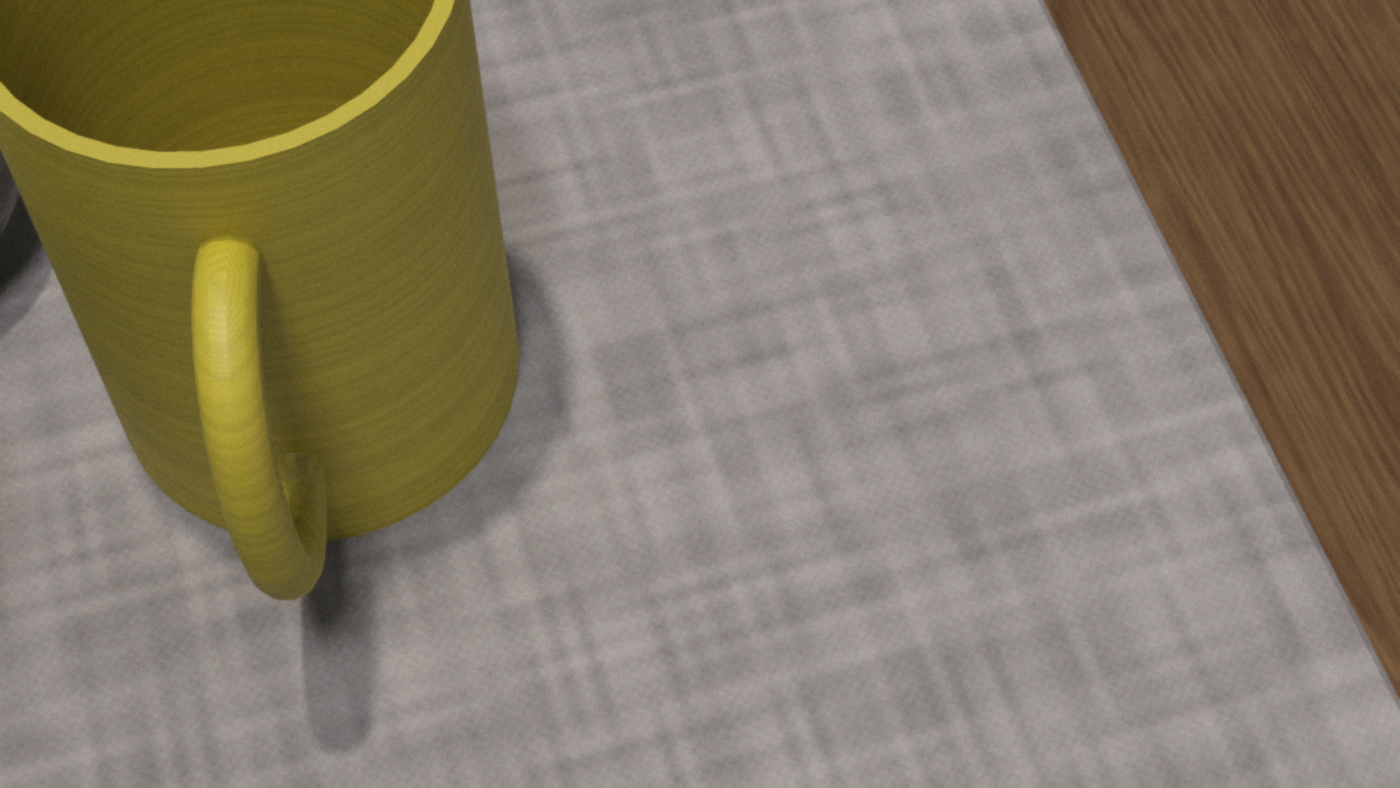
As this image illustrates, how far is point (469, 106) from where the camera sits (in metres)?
0.361

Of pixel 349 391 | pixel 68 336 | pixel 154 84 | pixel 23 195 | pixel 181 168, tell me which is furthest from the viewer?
pixel 68 336

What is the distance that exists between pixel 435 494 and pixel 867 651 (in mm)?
87

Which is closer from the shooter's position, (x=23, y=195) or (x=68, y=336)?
(x=23, y=195)

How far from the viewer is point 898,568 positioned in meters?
0.417

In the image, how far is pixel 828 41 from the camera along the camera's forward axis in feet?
1.593

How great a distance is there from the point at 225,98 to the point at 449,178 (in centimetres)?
8.2

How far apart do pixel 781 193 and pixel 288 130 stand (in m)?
0.102

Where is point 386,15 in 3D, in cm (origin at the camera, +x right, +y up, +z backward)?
(-5.6, 6.8, -40.0)

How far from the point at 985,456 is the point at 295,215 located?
15.3 cm

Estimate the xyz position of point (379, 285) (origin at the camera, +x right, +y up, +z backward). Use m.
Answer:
(-0.052, 0.018, -0.363)

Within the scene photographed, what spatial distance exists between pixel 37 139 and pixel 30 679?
0.398ft

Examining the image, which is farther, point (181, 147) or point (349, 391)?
point (181, 147)

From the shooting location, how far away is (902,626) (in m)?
0.410

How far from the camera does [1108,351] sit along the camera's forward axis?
0.442 meters

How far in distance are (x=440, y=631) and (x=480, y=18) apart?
149 millimetres

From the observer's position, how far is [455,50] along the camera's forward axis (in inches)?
13.63

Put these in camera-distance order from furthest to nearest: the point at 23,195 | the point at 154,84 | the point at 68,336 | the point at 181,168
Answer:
the point at 68,336 > the point at 154,84 > the point at 23,195 > the point at 181,168

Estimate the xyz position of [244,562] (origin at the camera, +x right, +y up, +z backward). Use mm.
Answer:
(-72, -27, -352)

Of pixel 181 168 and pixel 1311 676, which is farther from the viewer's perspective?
pixel 1311 676

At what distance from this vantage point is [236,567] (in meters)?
0.418

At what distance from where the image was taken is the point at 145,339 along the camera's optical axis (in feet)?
1.206

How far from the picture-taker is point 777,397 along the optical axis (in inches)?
17.21
